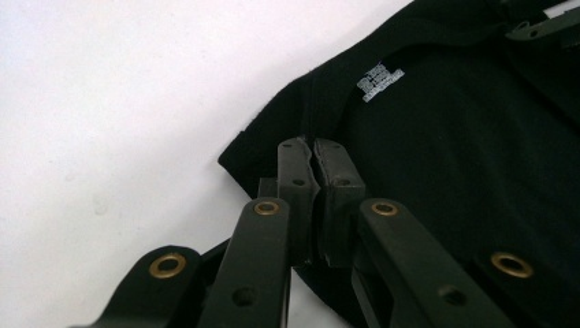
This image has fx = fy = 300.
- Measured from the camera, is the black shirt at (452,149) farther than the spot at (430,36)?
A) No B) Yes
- A) No
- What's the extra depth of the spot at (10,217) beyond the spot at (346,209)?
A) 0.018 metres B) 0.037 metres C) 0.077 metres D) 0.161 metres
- B) 0.037 metres
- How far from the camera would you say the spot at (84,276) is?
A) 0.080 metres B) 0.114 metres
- B) 0.114 metres
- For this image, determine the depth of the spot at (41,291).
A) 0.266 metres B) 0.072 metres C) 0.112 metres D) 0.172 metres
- C) 0.112 metres
